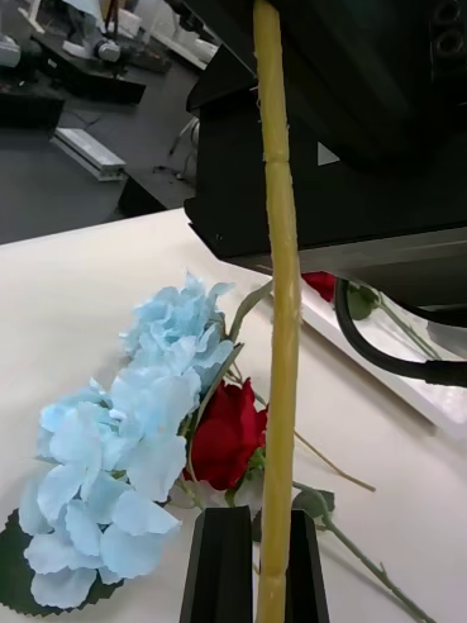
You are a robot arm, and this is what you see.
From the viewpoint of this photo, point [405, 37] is 8 cm away.
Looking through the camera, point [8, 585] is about 29 cm away.
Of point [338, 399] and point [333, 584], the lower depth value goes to point [333, 584].
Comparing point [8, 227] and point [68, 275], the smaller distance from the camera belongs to point [68, 275].
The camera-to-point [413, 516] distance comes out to 49 cm.
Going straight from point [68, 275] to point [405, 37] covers 50 cm.
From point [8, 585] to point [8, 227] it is 183 cm.
